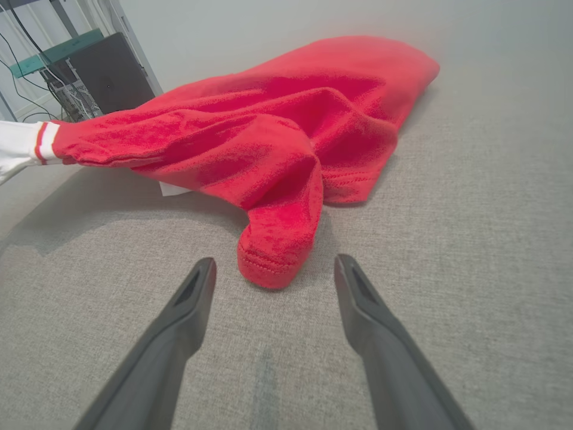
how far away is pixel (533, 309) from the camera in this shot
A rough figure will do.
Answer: 0.11 meters from the camera.
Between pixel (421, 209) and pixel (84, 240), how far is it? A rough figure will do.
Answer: Looks like 0.25 meters.
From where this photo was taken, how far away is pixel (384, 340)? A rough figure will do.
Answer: Somewhere near 0.07 meters.
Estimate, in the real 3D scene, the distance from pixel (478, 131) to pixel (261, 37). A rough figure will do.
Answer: Somewhere around 0.62 meters.
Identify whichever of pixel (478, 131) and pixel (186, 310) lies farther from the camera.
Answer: Probably pixel (478, 131).
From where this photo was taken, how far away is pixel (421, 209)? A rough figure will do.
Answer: Roughly 0.16 meters.
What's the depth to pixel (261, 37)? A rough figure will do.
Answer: About 0.69 meters from the camera.
